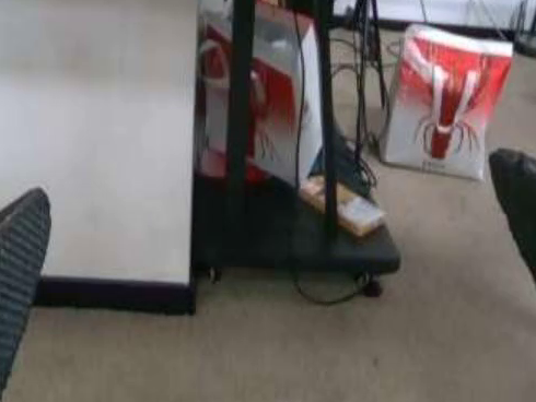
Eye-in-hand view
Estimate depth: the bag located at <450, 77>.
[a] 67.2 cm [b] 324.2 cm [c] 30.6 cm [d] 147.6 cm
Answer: [d]
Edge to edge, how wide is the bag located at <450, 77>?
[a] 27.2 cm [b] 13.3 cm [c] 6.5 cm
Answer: [a]
